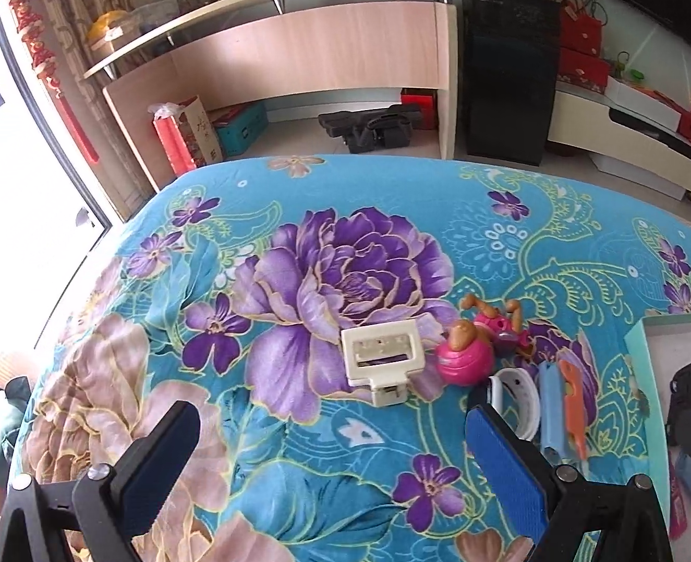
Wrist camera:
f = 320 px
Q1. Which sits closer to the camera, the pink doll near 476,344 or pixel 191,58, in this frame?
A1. That's the pink doll near 476,344.

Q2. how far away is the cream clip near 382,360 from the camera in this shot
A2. Approximately 20.2 centimetres.

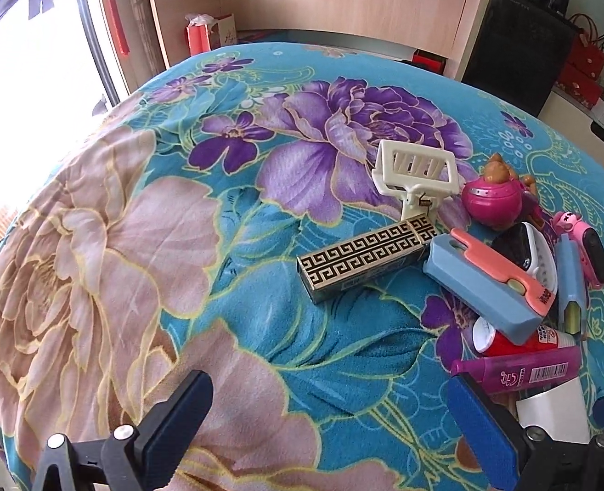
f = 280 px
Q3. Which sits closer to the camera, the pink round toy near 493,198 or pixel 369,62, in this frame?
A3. That's the pink round toy near 493,198.

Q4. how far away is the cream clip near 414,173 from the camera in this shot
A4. Approximately 15.8 centimetres.

